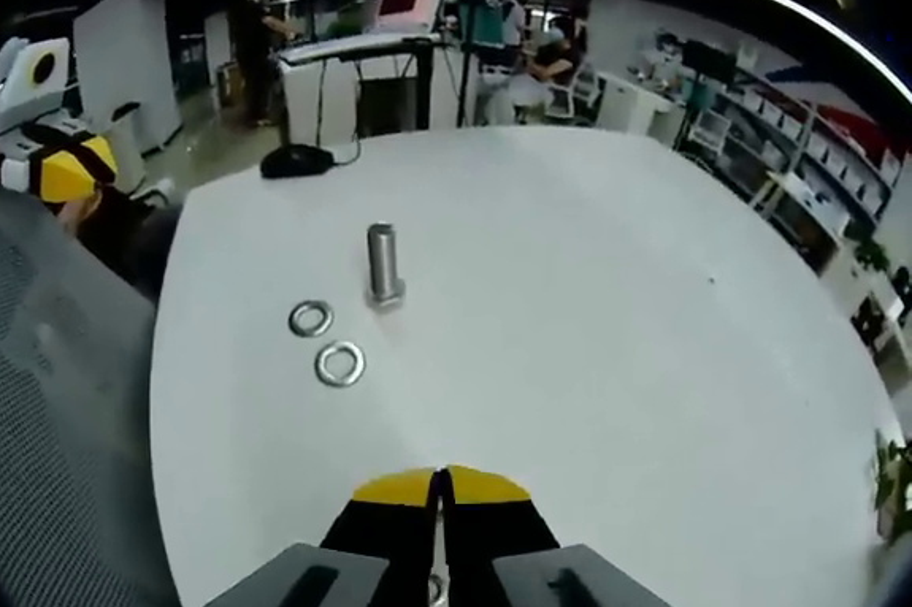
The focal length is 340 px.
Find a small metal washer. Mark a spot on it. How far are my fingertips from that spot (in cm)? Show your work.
Where the fingertips would meet: at (455, 454), depth ≈ 12.8 cm
Small metal washer: at (335, 347), depth ≈ 23.1 cm
Forward = object depth - fingertip depth = 23.1 - 12.8 = 10.3 cm
Right of the fingertips ≈ -7.6 cm
Down from the fingertips ≈ -3.4 cm
Distance = √(forward² + right² + down²) = √(10.3² + (-7.6)² + (-3.4)²) = 13.2 cm
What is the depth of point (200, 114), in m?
3.525
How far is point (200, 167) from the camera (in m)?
2.235
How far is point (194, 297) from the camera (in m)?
0.260
